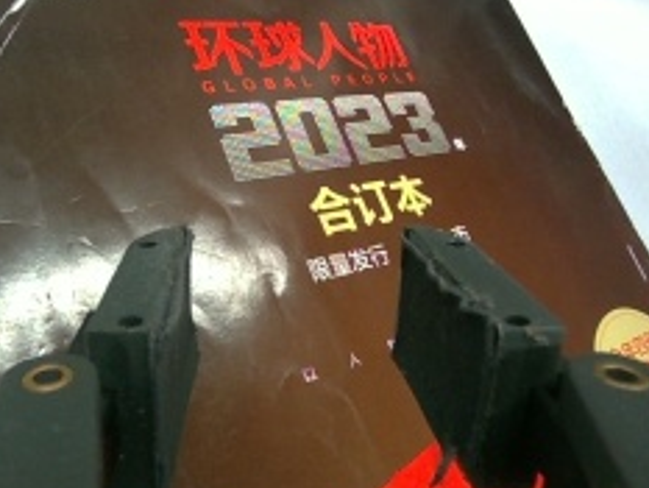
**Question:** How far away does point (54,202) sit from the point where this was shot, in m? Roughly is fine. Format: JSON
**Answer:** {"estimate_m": 0.12}

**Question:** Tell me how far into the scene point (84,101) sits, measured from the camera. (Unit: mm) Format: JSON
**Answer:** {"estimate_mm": 137}

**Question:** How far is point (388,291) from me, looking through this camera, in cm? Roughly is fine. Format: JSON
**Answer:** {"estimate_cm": 16}

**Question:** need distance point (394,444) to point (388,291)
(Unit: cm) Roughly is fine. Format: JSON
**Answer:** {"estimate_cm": 4}

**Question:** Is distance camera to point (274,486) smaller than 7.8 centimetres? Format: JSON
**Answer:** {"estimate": false}

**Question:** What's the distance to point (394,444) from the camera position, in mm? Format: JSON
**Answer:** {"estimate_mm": 144}

